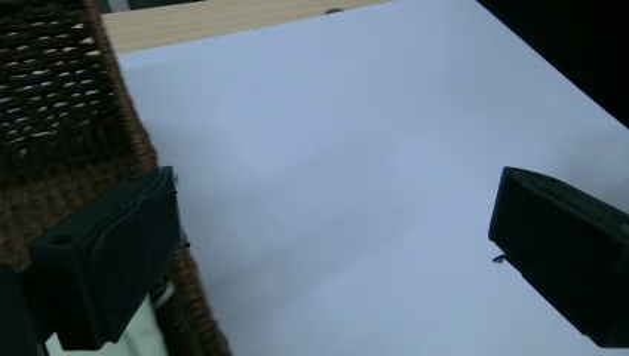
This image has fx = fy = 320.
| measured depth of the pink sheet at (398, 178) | no pink sheet in view |
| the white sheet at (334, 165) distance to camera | 0.306 m |
